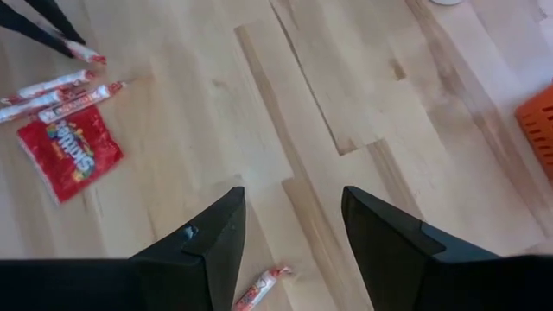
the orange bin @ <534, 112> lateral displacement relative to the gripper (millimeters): right by 200
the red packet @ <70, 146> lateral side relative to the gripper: left
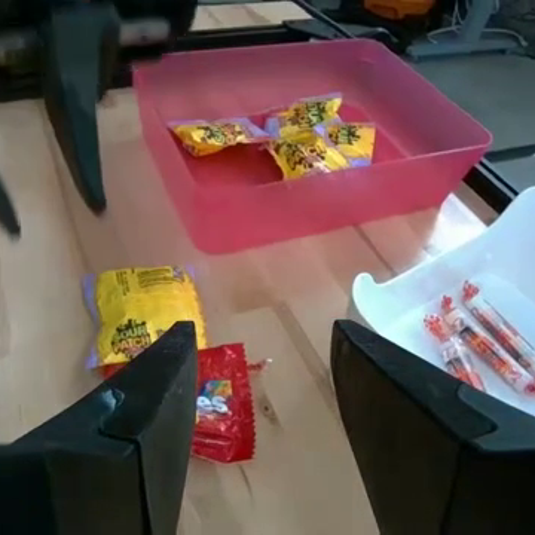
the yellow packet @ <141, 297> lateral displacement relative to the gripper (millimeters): left by 66
